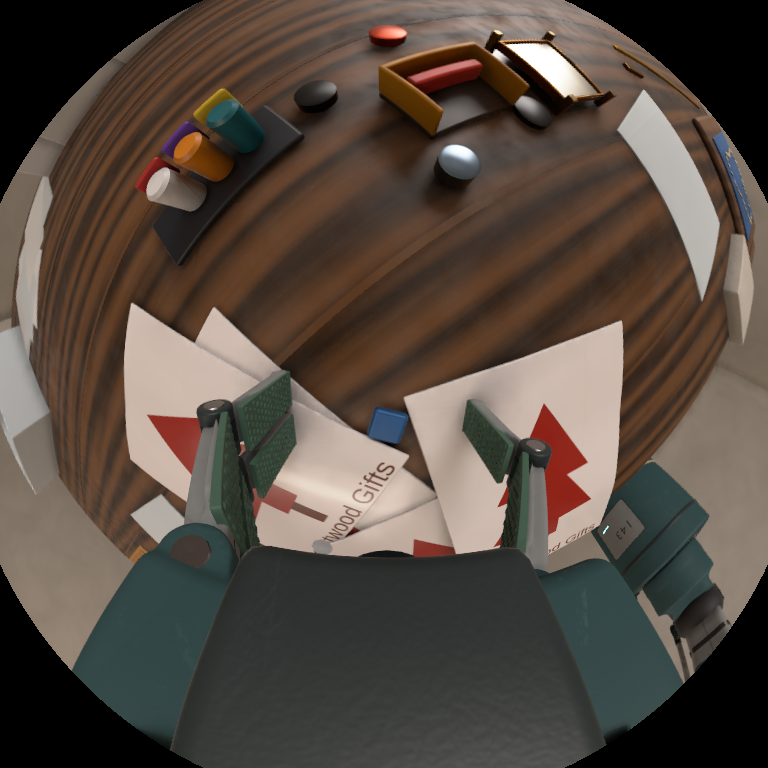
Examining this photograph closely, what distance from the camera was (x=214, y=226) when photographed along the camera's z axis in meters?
0.14

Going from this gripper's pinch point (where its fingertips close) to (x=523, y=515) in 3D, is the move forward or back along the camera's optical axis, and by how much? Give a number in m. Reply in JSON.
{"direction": "back", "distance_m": 0.102}

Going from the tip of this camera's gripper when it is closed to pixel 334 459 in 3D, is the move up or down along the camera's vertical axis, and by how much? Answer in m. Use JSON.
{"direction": "down", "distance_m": 0.036}

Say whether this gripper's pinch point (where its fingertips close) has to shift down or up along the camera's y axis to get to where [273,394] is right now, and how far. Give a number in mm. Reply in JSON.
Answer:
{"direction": "up", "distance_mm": 19}

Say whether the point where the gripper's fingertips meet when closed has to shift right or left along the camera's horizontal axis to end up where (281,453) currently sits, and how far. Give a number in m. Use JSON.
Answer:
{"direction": "left", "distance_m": 0.066}

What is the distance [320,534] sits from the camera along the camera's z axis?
0.24 metres

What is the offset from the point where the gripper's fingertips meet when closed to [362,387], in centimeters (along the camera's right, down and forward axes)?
(-1.2, -2.3, 1.1)

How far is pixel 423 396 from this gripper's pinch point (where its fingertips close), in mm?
37

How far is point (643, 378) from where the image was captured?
0.18 metres

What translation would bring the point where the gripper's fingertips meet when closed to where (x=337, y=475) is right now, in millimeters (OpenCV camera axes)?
(-36, 53, 32)

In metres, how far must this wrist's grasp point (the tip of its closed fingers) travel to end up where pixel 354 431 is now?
0.03

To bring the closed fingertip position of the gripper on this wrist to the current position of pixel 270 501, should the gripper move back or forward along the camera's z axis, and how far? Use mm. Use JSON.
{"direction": "forward", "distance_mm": 47}

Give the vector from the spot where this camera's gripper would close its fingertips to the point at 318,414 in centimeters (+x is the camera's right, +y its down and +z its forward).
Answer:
(-4.6, -0.2, 1.3)

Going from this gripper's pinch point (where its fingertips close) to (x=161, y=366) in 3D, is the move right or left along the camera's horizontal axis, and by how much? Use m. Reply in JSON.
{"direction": "left", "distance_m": 0.200}

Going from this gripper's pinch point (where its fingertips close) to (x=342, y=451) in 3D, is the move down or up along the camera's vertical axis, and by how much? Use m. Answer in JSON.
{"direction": "down", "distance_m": 0.029}

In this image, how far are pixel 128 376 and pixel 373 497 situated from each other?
0.939ft

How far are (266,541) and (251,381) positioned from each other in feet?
0.70

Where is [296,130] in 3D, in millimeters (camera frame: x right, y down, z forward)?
(-62, -179, 109)

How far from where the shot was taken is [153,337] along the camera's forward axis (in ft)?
0.53
